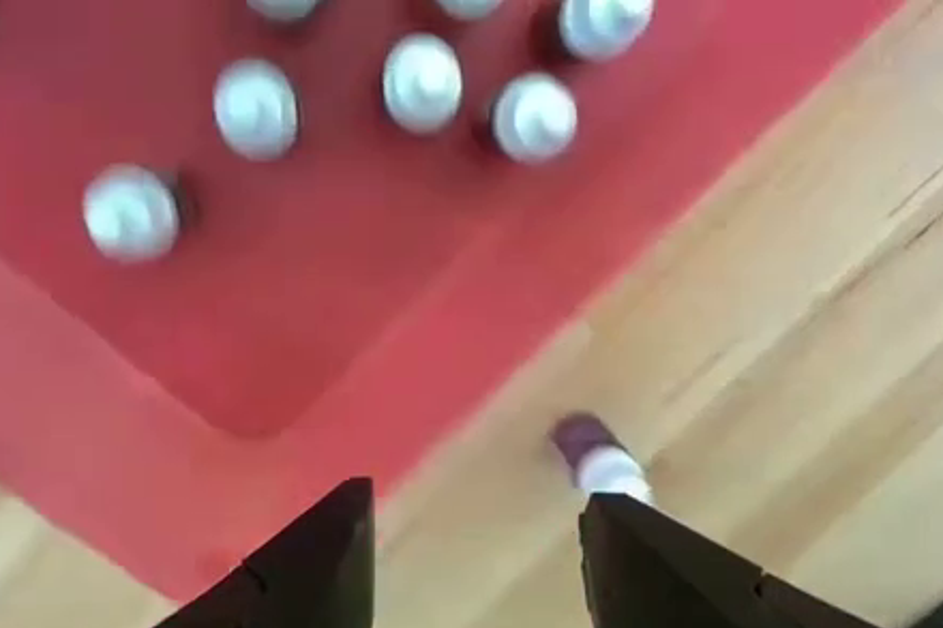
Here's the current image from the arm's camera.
In the pointing direction, the distance still to close between the jaws and the lone bottle at (599,455) is 9.8 cm.
With respect to the fingers, the lone bottle at (599,455) is located on the right.
